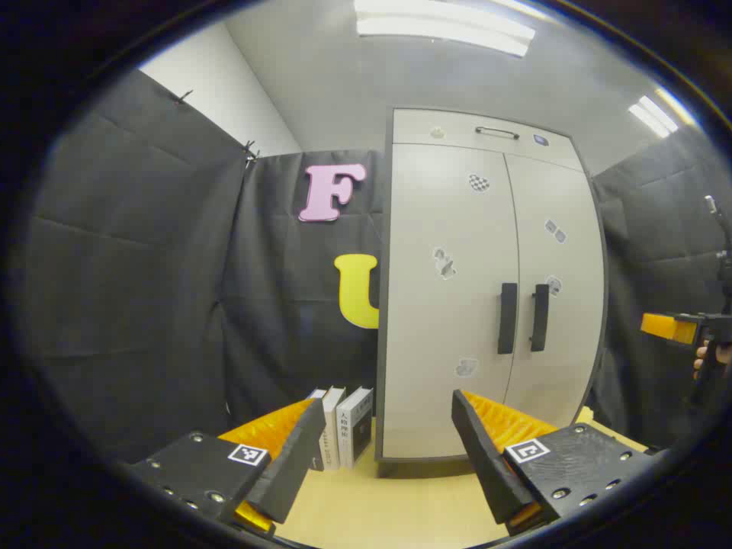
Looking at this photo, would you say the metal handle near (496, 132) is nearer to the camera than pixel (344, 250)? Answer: Yes.
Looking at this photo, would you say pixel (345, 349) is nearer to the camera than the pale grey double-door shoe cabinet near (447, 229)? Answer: No.
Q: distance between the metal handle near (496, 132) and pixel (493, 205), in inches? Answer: About 10.0 in.
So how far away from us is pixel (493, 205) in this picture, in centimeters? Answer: About 44.4 cm.
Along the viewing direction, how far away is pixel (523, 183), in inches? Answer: About 17.4 in.
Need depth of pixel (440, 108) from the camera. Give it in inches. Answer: About 18.6 in.
